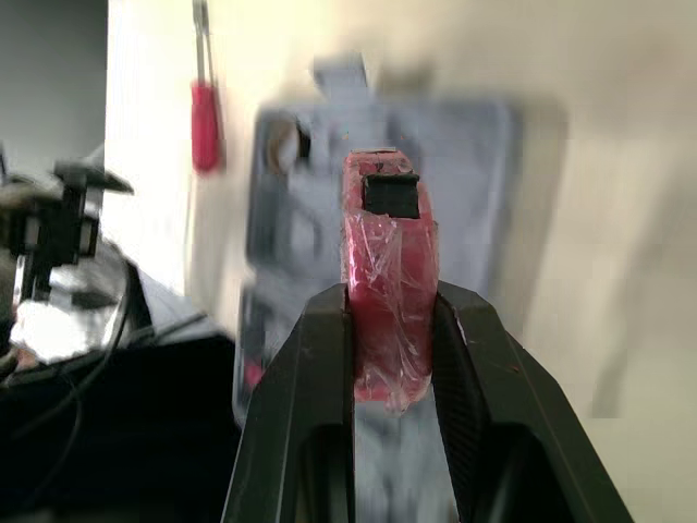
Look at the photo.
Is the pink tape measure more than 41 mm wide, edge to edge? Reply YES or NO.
NO

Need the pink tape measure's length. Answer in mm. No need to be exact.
62

